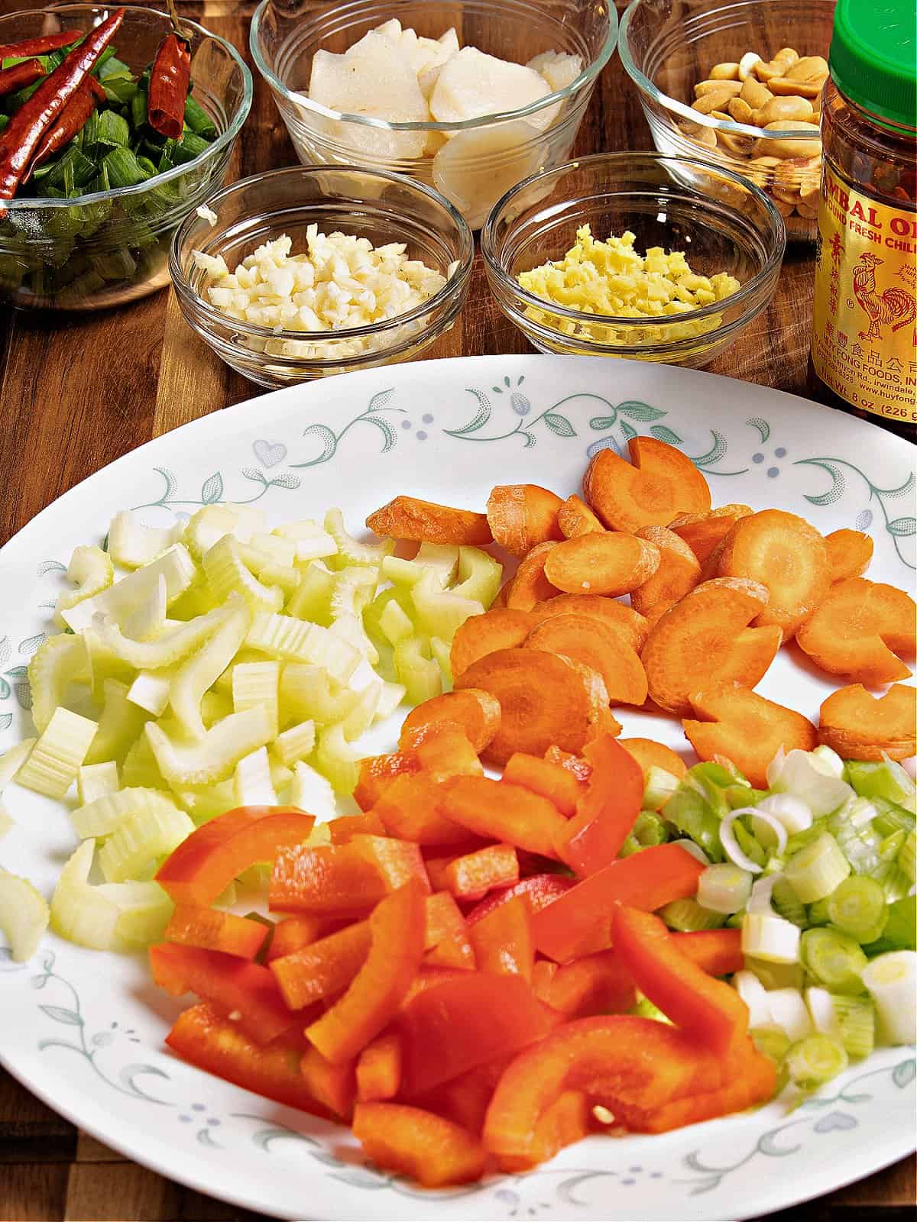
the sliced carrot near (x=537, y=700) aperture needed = 3.0 cm
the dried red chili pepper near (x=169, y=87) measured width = 1.2 cm
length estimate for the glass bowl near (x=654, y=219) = 9.5 cm
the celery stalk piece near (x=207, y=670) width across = 1.3 cm
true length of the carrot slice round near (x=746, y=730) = 3.4 cm
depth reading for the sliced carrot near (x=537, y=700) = 52.9 cm
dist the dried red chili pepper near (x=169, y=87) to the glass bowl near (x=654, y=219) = 16.1 cm
